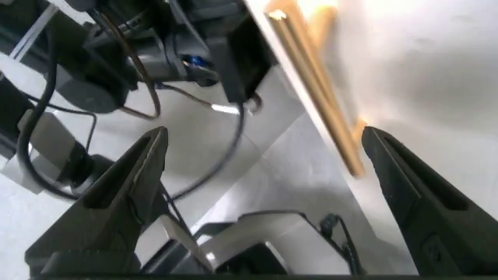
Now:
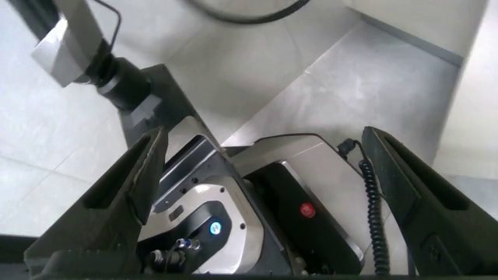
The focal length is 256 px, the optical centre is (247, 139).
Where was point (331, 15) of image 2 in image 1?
[278, 108]
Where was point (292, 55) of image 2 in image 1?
[246, 146]
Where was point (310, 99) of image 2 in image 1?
[267, 187]
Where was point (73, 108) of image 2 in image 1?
[12, 234]
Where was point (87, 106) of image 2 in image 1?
[29, 228]
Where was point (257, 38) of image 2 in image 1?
[206, 138]
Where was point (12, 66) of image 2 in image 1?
out of view
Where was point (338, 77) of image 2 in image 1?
[292, 164]
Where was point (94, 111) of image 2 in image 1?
[37, 232]
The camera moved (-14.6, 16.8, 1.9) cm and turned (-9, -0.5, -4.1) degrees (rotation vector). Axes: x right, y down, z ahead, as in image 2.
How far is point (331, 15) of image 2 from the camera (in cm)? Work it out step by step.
In image 1: (278, 108)
Lens distortion: small
Corrected for the turn = (278, 108) rotated by (9, 0.5, 4.1) degrees = (285, 69)
Shift in y = 69 - 15 = 54 px
Pixels from centre = 69 - 139 = -70 px
Depth = (focal length * move down - pixels from centre * move ahead) / shift = (256 * 16.8 - (-70) * 1.9) / 54 = (4300.8 - (-133)) / 54 = 4433.8 / 54 = 82.1 cm
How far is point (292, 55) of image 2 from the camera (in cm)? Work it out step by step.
In image 1: (246, 146)
Lens distortion: small
Corrected for the turn = (246, 146) rotated by (9, 0.5, 4.1) degrees = (249, 106)
Shift in y = 106 - 55 = 51 px
Pixels from centre = 106 - 139 = -33 px
Depth = (focal length * move down - pixels from centre * move ahead) / shift = (256 * 16.8 - (-33) * 1.9) / 51 = (4300.8 - (-62.7)) / 51 = 4363.5 / 51 = 85.6 cm
